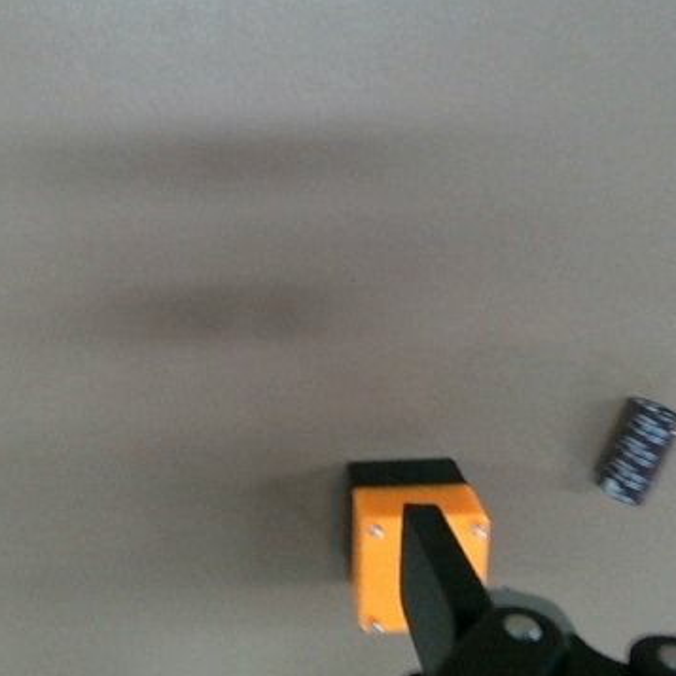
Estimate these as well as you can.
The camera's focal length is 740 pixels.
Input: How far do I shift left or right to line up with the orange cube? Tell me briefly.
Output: Close to 9.5 centimetres to the right.
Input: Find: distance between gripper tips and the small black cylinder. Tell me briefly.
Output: Estimated at 39.0 centimetres.
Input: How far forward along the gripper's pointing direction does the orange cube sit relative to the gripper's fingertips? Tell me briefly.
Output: 24.6 centimetres or so.
